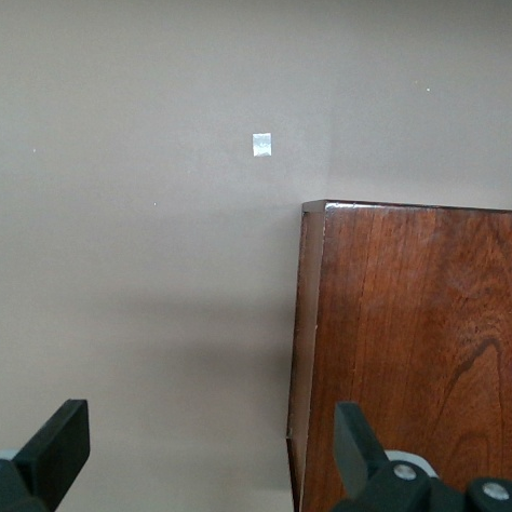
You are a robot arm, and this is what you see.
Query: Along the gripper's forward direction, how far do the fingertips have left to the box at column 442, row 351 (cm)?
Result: around 20 cm
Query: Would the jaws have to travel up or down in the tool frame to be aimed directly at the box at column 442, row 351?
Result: down
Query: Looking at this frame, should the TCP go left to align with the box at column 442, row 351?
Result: no
